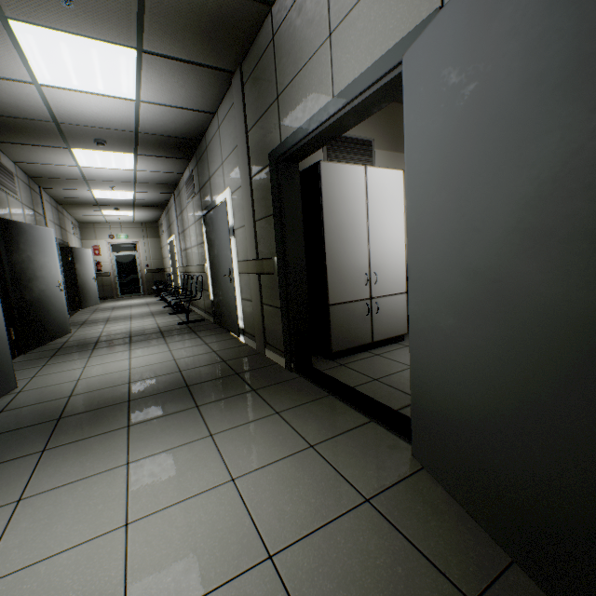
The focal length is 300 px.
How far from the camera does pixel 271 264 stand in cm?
313

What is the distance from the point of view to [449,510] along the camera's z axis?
1.32m

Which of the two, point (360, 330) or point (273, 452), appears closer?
point (273, 452)

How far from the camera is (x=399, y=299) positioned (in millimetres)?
3715

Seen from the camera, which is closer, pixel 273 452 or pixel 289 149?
pixel 273 452

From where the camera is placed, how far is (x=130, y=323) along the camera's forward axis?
21.8ft

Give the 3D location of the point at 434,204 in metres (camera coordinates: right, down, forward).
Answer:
(0.58, -0.40, 1.28)

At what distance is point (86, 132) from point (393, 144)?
4637 mm

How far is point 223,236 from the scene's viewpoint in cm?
464

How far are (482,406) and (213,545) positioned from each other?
122cm

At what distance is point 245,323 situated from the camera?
430cm

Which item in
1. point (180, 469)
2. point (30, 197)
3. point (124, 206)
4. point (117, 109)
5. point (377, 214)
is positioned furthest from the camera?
point (124, 206)

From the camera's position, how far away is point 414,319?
150 cm

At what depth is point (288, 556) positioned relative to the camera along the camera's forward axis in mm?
1169

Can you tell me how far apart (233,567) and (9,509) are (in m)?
1.27

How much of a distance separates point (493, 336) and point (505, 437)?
0.35m

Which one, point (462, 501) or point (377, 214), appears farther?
point (377, 214)

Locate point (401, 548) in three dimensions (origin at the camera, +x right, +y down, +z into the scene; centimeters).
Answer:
(41, 98, 117)

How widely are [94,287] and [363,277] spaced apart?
11.0m

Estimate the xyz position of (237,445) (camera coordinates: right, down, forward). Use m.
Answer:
(-0.39, 0.94, 1.91)

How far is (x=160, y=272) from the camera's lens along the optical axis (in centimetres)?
1407

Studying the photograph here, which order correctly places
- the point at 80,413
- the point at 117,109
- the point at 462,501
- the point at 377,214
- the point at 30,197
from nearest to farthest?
1. the point at 462,501
2. the point at 80,413
3. the point at 377,214
4. the point at 117,109
5. the point at 30,197

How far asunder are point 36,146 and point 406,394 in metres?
6.61
